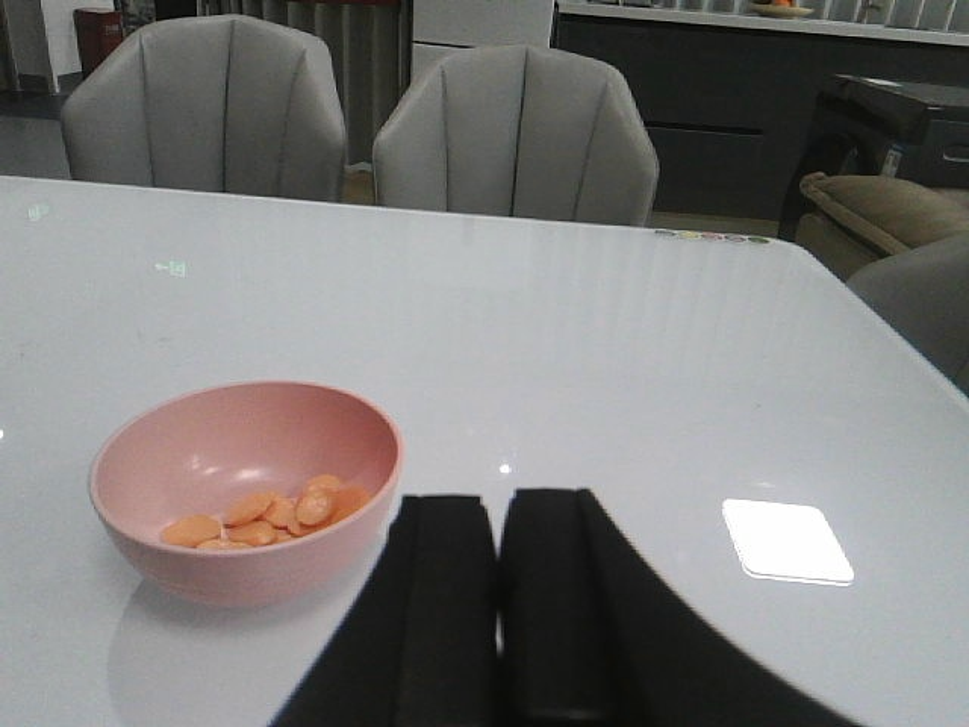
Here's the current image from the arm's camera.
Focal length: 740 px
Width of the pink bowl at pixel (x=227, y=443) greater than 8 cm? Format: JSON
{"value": true}
